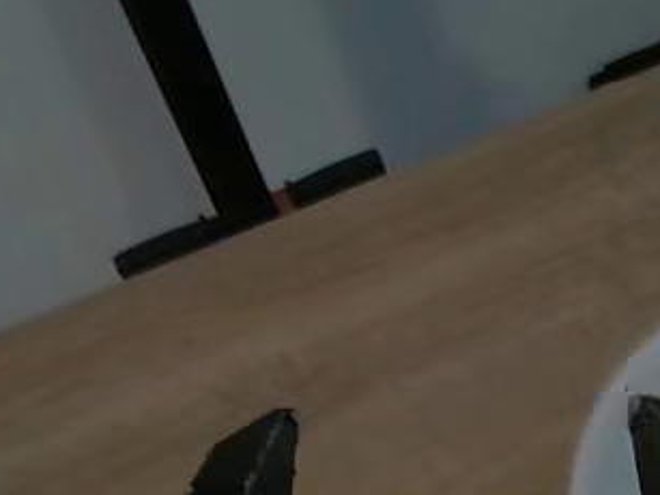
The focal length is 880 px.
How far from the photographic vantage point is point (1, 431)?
0.338 m

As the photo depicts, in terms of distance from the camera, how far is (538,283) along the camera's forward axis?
31.3cm

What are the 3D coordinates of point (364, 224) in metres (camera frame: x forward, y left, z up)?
(0.390, -0.016, 0.010)

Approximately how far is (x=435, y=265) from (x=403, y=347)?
0.051m

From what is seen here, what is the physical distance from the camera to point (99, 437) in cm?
31.5

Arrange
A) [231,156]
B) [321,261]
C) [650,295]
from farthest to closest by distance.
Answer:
[231,156]
[321,261]
[650,295]

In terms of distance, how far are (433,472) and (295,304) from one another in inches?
4.70

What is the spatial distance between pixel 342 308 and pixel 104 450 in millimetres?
102

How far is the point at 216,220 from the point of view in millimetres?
800

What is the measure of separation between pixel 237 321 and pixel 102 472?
0.273ft

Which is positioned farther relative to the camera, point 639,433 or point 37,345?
point 37,345

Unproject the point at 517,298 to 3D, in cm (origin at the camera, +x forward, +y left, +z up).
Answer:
(30.9, -6.8, -1.8)

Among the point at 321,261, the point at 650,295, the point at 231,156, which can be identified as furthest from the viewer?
the point at 231,156

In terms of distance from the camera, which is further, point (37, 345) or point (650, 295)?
point (37, 345)

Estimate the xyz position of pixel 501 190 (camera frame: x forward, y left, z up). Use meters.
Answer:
(0.379, -0.076, 0.025)

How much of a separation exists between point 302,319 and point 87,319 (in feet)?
0.363

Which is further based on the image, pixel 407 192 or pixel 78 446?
pixel 407 192

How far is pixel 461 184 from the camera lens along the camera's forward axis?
396mm

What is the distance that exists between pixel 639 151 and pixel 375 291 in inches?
5.24

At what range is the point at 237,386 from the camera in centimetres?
31.6

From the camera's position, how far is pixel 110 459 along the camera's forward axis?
0.303m

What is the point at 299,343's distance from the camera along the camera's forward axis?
32.8 centimetres

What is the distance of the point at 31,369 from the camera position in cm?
37.2
